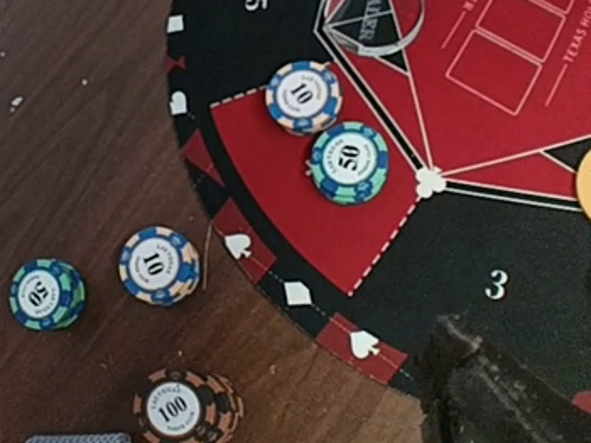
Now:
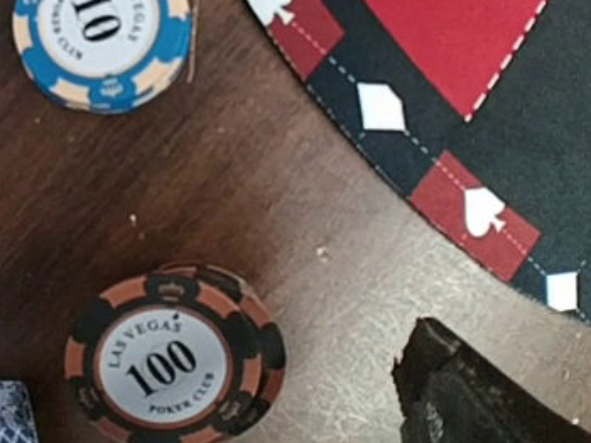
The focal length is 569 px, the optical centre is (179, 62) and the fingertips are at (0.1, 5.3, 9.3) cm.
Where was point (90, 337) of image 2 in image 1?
[143, 394]
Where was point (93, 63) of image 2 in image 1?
[152, 284]
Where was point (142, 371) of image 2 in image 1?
[164, 410]
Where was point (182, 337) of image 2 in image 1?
[181, 395]
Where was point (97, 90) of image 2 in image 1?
[154, 295]
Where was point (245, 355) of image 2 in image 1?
[207, 404]
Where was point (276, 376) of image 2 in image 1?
[224, 416]
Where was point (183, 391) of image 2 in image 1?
[181, 420]
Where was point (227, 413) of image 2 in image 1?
[200, 431]
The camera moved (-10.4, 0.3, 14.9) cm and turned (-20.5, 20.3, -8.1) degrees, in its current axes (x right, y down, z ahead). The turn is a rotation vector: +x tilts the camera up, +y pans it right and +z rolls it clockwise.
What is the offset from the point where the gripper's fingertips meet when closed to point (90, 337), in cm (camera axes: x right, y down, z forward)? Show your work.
Match in image 1: (143, 394)
Lens distortion: too large to triangulate
Depth by eye: about 10.4 cm
Right of the camera: about -1.8 cm
Down from the camera: about 5.5 cm
Offset = (right, down, depth) - fingertips = (-1.8, 5.5, 10.4) - (0.1, 5.3, 9.3) = (-1.9, 0.2, 1.1) cm
Is that point where the fingertips would close? maybe
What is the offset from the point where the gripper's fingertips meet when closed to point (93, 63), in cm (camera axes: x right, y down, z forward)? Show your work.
Match in image 1: (152, 284)
Lens distortion: noticeable, but triangulation still works here
Corrected for the turn = (152, 284) rotated by (20.5, -20.3, 8.1) degrees = (-73, 58)
Parallax in x = -73 - 93 = -166 px
Pixels from centre = -73 - 179 = -252 px
Depth = (focal length * move right - pixels from centre * move ahead) / parallax = (569 * (-10.4) - (-252) * 14.9) / (-166) = (-5917.6 - (-3754.8)) / (-166) = -2162.8 / (-166) = 13.0 cm
Right of the camera = (x - centre x) * depth / focal length = (93 - 179) * 13.0 / 569 = -2.0 cm
Down from the camera = (y - centre y) * depth / focal length = (63 - 62) * 13.0 / 569 = 0.0 cm
Offset = (right, down, depth) - fingertips = (-2.0, 0.0, 13.0) - (0.1, 5.3, 9.3) = (-2.1, -5.3, 3.7) cm
Is that point where the fingertips would close? no
